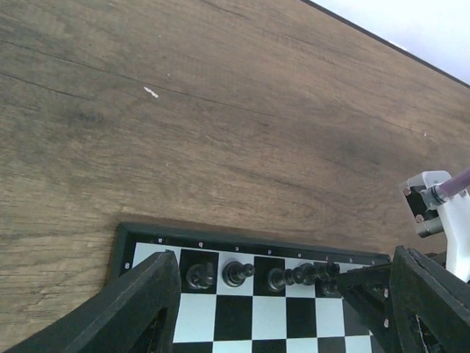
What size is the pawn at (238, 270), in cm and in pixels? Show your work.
Actual size ≈ 2.2 cm
Opposite edges: (225, 282), (247, 263)
Size in the image = √((247 − 225)² + (282 − 263)²) = 29 px
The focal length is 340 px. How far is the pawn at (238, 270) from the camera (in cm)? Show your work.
Depth = focal length × actual size ÷ size in the image = 340 × 2.2 ÷ 29 = 25.8 cm
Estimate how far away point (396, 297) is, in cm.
9.2
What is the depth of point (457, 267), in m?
0.226
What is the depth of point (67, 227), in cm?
24.1
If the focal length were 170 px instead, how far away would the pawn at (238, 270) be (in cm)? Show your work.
Depth = focal length × actual size ÷ size in the image = 170 × 2.2 ÷ 29 = 12.9 cm
